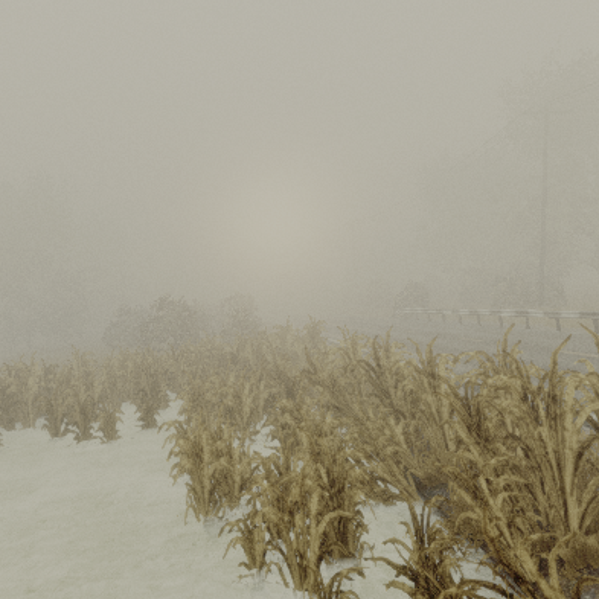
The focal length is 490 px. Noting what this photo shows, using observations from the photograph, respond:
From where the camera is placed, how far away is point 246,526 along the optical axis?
528 centimetres

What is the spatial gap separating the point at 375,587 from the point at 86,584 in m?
3.86

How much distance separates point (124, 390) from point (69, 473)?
435 cm

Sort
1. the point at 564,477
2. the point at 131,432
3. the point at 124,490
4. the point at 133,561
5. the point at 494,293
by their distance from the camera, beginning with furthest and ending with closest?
the point at 494,293, the point at 131,432, the point at 124,490, the point at 133,561, the point at 564,477

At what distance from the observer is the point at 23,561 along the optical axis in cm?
692

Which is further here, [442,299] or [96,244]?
[96,244]

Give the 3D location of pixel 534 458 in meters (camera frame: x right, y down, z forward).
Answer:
(2.30, 1.60, 5.03)

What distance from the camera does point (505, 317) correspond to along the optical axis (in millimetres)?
28708

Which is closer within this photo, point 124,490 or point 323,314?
point 124,490

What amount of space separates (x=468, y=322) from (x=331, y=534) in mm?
26681

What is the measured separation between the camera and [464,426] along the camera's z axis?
17.2ft

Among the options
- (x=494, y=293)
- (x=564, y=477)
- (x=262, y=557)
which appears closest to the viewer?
(x=564, y=477)

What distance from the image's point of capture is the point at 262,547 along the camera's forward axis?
5.19m

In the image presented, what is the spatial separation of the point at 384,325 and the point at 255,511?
86.7 ft

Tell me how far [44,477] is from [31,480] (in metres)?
0.29

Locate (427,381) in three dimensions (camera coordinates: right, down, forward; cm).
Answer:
(178, 120, 711)

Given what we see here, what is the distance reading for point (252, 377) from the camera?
12.4 meters

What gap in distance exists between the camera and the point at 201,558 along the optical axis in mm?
6690

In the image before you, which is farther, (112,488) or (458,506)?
(112,488)

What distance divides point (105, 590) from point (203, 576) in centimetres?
130
